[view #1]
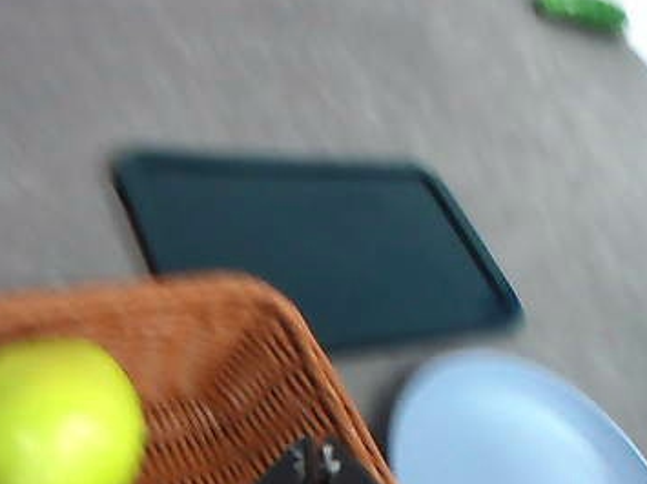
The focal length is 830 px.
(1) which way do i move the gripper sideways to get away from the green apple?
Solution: Right.
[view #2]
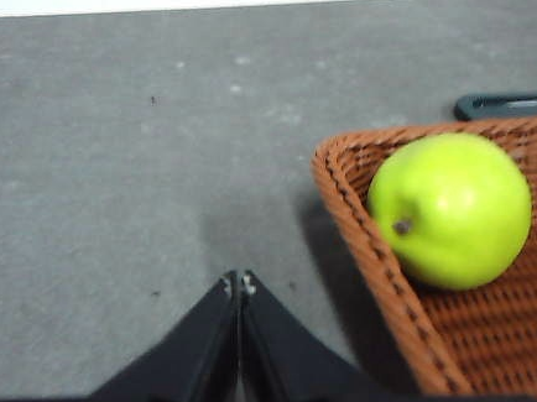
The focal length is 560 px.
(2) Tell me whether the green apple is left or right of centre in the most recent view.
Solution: Right.
